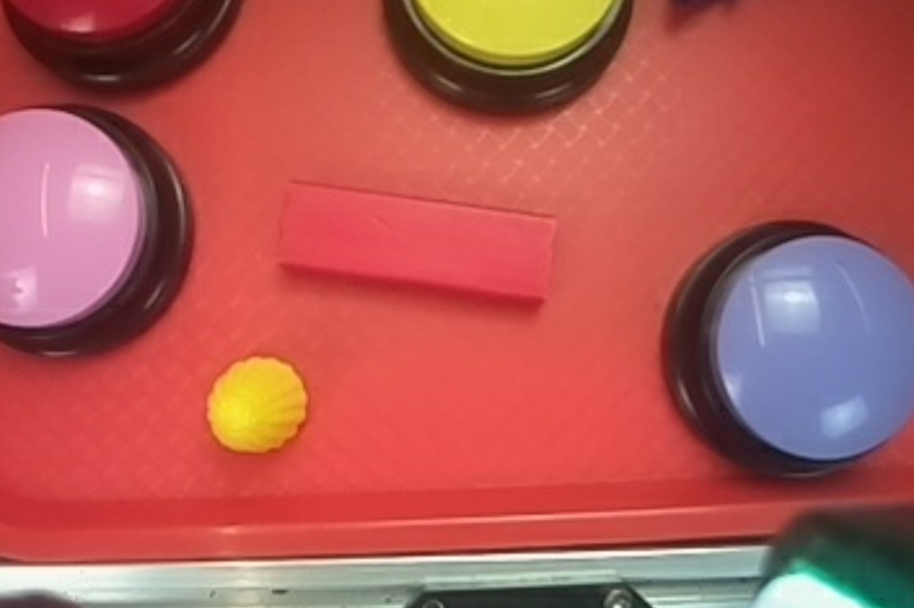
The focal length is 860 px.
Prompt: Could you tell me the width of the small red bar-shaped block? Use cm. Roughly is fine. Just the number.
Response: 3

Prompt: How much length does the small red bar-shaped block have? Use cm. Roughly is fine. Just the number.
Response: 9

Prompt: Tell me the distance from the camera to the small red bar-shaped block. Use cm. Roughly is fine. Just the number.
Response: 28

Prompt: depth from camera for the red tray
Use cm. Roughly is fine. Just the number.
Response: 29

